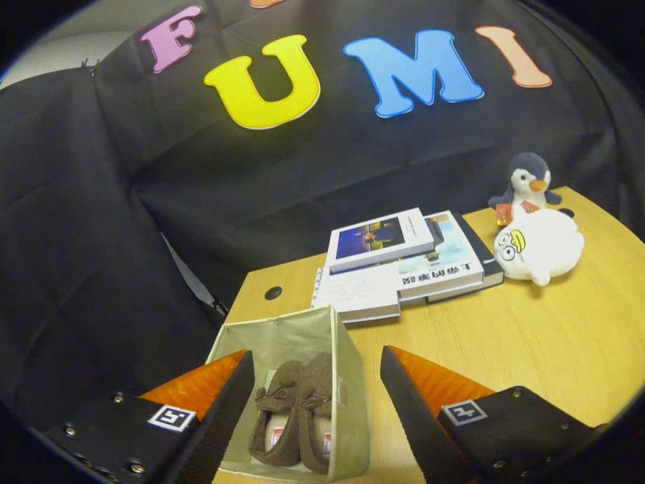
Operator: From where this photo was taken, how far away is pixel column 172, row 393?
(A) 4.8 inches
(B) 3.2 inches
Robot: (B)
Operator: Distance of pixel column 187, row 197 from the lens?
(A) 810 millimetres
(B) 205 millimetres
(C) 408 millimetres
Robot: (A)
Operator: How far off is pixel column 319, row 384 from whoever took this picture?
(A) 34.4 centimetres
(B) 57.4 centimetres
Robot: (A)
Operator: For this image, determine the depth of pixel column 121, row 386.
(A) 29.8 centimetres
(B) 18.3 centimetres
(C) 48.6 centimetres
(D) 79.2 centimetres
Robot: (C)
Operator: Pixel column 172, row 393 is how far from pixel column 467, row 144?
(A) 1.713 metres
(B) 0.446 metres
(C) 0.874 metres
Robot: (C)
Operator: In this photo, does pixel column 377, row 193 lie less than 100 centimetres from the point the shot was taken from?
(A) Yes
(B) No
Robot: (A)
